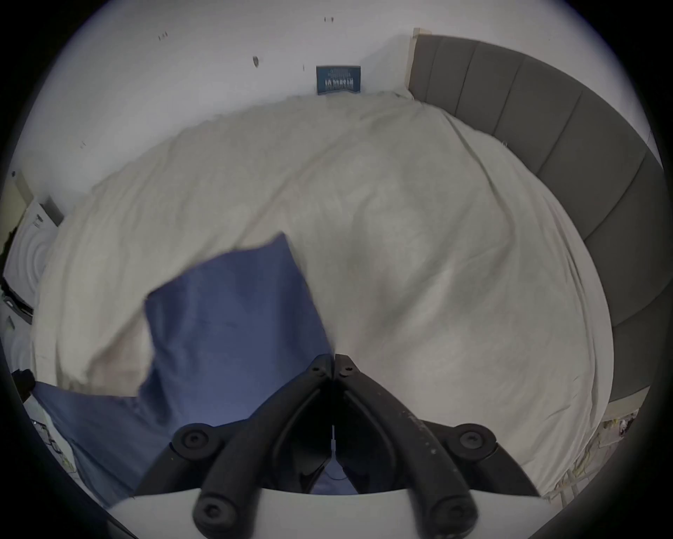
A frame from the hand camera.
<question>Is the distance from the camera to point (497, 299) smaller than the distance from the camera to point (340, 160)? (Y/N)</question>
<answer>Y</answer>
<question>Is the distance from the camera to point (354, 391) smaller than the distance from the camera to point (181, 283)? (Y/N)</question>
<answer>Y</answer>
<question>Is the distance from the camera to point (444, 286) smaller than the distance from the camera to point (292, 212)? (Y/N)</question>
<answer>Y</answer>
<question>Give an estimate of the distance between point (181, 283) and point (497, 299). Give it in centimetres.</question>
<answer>In the real scene, point (181, 283) and point (497, 299) are separated by 32.4 centimeters, point to point.</answer>
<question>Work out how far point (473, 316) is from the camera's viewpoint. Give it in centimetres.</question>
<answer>From the lens, point (473, 316) is about 15.3 centimeters away.</answer>
